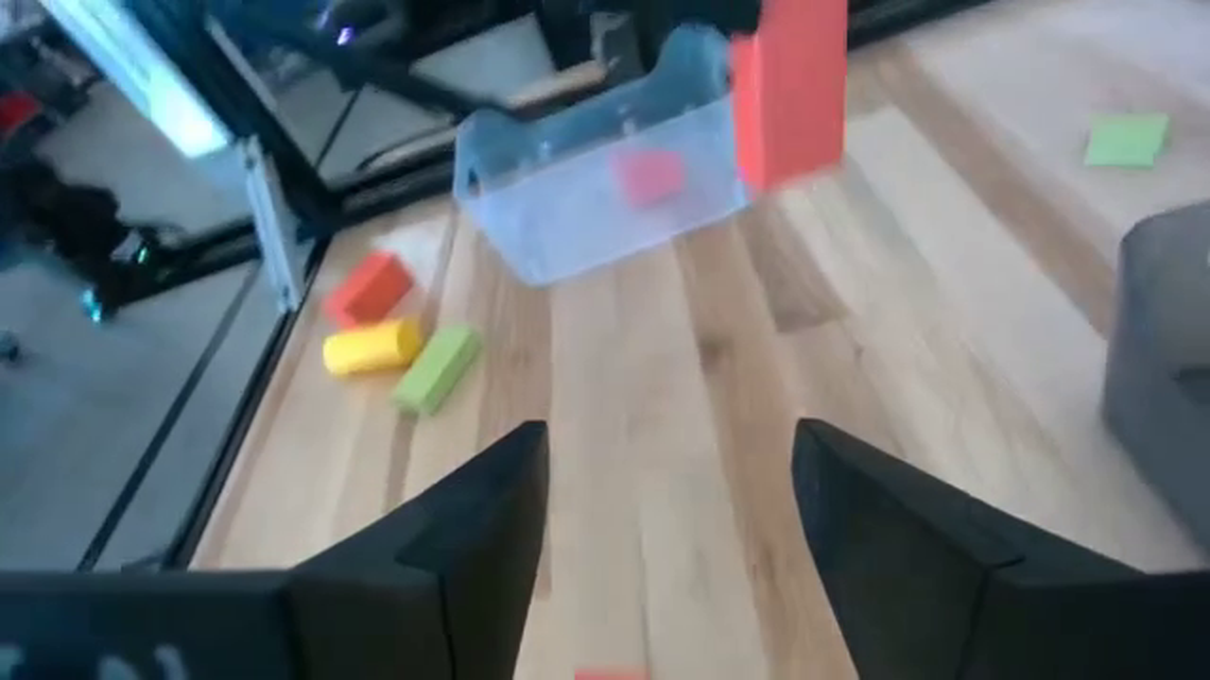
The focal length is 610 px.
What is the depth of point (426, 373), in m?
0.378
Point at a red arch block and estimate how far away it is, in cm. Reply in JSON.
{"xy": [766, 50], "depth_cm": 16.7}
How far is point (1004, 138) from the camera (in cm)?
37.1
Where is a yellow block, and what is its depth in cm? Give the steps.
Pixel: (375, 348)
Endpoints: (323, 359), (421, 339)
Apparent span = √((421 − 323)² + (359 − 339)²) = 100 px
Real span ≈ 7.0 cm
Distance = focal length × real span / apparent span = 610 × 7.0 / 100 = 42.7 cm
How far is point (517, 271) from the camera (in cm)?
41.3
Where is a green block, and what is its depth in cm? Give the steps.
Pixel: (443, 361)
Endpoints: (408, 409), (465, 329)
Apparent span = √((465 − 408)² + (409 − 329)²) = 98 px
Real span ≈ 6.2 cm
Distance = focal length × real span / apparent span = 610 × 6.2 / 98 = 38.6 cm
